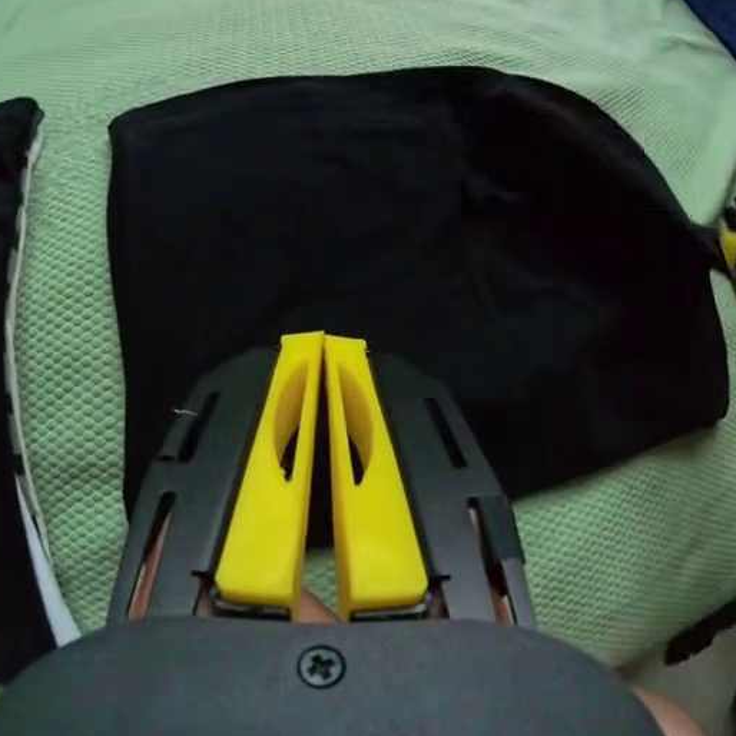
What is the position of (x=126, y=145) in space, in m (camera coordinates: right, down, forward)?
(-0.173, -0.164, 0.233)

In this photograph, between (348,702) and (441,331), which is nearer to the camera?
(348,702)

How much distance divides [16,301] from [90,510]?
0.146 meters

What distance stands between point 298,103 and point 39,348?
249mm

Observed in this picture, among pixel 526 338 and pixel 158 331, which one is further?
pixel 526 338

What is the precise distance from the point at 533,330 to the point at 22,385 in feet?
1.101

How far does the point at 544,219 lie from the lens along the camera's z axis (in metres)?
0.282

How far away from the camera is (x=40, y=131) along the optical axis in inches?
8.95

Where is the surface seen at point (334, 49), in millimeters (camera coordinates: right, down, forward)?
(-25, -291, 299)

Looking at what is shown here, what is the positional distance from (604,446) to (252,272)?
0.270 m

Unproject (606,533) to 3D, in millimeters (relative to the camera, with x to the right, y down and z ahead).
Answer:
(177, 120, 254)

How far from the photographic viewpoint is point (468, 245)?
26.8 cm

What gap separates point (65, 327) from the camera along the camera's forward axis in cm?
20.2

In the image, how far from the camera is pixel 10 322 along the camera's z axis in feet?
0.611

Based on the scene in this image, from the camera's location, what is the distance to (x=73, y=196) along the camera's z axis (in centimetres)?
22.1

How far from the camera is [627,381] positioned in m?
0.273

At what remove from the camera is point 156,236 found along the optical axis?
0.711 feet

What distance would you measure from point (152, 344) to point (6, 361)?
0.094 m

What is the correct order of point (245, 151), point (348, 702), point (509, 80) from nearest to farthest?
point (348, 702)
point (245, 151)
point (509, 80)

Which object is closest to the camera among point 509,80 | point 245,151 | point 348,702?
point 348,702

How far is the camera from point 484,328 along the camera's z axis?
0.845 feet

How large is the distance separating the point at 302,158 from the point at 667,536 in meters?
0.401

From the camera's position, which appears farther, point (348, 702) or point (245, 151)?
point (245, 151)
